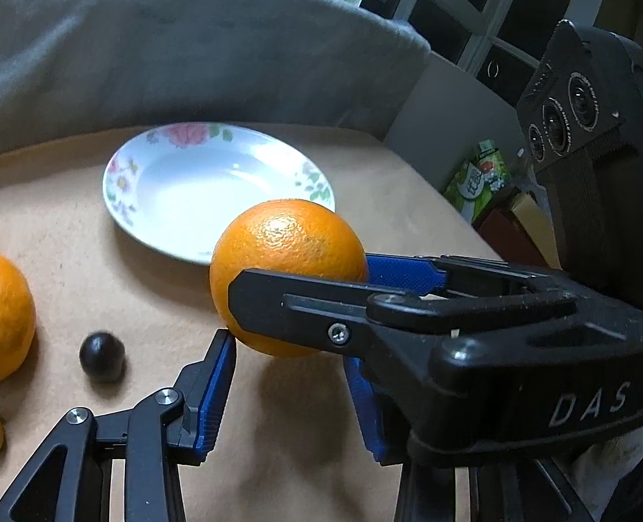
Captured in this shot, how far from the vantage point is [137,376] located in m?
0.132

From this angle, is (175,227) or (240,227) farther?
(175,227)

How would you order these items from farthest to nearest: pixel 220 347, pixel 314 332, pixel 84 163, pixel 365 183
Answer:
pixel 365 183, pixel 84 163, pixel 220 347, pixel 314 332

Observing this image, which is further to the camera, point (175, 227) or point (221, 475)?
point (175, 227)

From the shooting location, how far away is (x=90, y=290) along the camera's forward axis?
0.149 metres

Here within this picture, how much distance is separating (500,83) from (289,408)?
2.172 m

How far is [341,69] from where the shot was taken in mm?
329

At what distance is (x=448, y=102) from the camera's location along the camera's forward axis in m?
0.497

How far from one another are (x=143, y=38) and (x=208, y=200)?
0.158 m

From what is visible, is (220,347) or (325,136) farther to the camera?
(325,136)

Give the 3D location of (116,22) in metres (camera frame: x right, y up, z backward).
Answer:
(-0.155, 0.190, -0.149)

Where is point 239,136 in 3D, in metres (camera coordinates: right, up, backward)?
(-0.078, 0.121, -0.277)

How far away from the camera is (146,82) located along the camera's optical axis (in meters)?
0.210

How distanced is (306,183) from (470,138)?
0.579 metres

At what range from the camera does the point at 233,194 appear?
0.811 feet

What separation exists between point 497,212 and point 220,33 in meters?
0.727

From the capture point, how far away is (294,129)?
13.97 inches

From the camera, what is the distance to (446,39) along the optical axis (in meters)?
1.311

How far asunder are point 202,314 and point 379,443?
136 millimetres

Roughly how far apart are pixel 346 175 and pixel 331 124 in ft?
0.342

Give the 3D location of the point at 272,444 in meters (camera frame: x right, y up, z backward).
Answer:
(-0.023, -0.092, -0.136)

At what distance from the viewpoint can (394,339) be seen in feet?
0.188

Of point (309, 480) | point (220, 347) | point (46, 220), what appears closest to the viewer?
point (220, 347)
